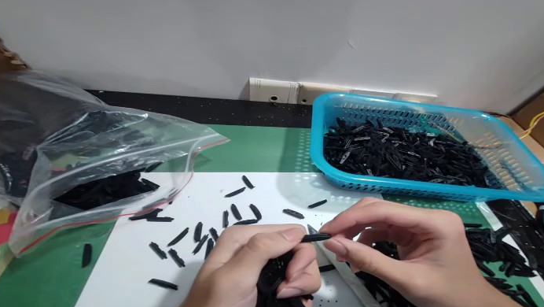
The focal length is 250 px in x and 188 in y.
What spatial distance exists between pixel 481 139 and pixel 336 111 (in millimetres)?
240

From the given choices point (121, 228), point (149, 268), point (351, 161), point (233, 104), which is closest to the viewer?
point (149, 268)

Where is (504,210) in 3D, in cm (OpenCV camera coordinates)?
(31.4, 10.2, 30.0)

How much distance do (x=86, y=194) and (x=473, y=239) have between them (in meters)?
0.42

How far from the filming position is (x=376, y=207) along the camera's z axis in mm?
167

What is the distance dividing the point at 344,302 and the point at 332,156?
0.21 meters

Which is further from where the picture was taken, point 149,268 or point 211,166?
point 211,166

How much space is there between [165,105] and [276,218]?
1.009 feet

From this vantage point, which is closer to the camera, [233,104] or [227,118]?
[227,118]

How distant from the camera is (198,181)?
312 mm

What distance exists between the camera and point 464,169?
324 millimetres

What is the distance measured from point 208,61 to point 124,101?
0.16m

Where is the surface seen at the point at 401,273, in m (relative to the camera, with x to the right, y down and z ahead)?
(0.083, 0.103, 0.149)

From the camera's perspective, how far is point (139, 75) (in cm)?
42.6

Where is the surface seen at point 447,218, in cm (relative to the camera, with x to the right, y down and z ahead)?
(11.8, 5.9, 15.4)

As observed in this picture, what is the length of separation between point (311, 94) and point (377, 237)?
1.115ft

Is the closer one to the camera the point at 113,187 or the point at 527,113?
the point at 113,187

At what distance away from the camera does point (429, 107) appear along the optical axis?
381 mm

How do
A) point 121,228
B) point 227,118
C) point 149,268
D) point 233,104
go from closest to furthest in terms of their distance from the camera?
point 149,268, point 121,228, point 227,118, point 233,104

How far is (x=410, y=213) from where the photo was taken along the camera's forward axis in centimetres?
15.9

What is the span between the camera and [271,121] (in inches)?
16.33

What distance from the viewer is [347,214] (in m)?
0.17

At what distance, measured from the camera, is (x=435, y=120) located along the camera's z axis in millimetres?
385
